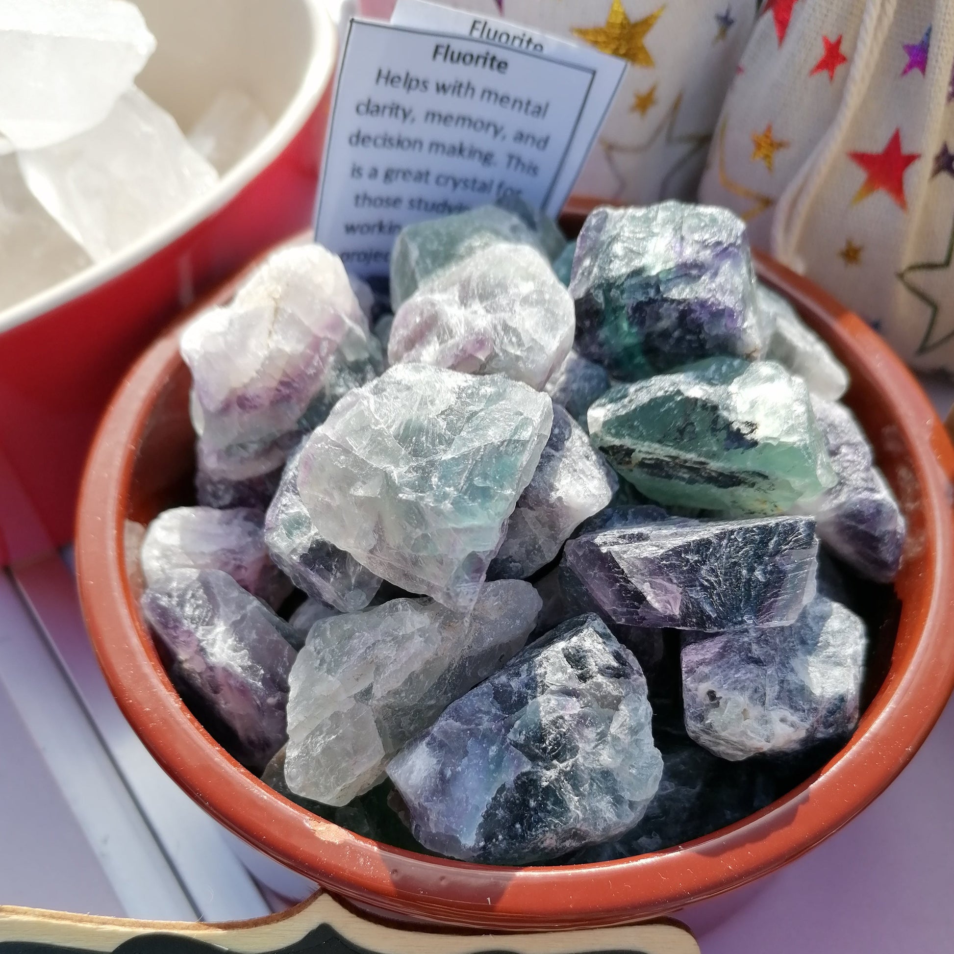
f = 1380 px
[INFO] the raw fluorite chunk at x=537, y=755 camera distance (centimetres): 20.7
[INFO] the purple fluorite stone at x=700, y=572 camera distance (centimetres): 21.2
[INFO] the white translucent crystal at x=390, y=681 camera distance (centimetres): 21.5
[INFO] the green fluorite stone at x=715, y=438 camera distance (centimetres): 22.1
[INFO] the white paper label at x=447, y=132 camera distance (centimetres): 27.0
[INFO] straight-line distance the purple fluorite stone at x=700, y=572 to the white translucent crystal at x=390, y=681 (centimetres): 5.1
